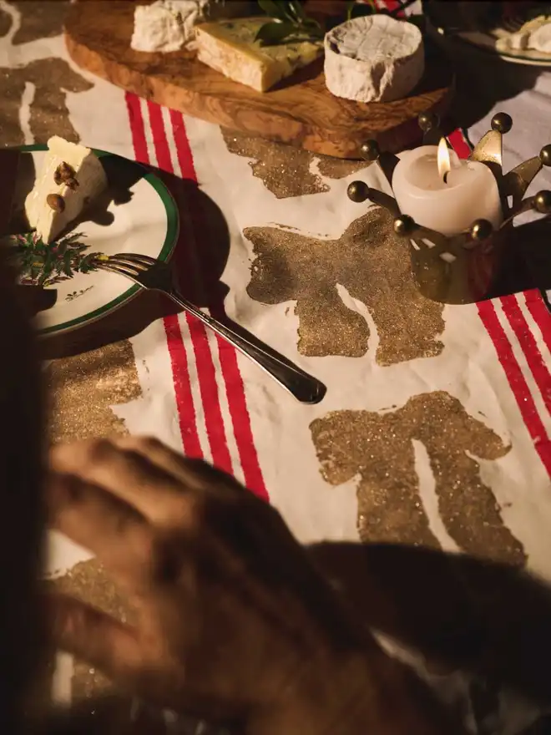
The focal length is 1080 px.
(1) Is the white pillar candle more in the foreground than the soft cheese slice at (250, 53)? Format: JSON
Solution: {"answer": true}
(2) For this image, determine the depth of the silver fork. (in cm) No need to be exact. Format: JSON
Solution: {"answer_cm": 68}
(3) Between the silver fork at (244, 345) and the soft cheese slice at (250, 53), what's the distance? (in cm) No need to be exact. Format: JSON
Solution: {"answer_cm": 28}
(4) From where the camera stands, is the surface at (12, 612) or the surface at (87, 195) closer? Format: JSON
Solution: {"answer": "surface at (12, 612)"}
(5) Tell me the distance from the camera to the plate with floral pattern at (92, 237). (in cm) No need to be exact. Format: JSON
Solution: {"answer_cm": 75}
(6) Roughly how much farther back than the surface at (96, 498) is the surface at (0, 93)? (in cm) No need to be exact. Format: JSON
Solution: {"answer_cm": 31}
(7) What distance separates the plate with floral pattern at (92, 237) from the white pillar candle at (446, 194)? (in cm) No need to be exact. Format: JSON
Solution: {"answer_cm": 25}
